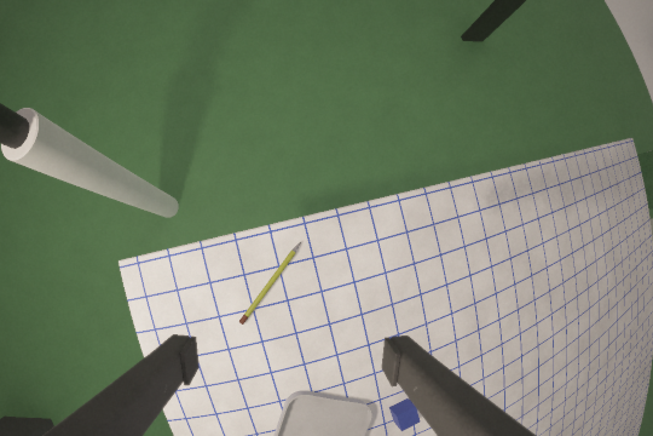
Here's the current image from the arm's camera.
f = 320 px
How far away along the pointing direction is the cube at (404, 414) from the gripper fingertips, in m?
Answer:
0.240 m
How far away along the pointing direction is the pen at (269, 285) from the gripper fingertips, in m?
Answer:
0.276 m
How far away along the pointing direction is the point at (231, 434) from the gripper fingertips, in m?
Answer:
0.245 m
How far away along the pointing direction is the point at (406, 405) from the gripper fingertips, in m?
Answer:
0.256 m
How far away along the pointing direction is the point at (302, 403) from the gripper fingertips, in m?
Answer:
0.259 m
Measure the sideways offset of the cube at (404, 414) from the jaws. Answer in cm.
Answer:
15.9 cm right
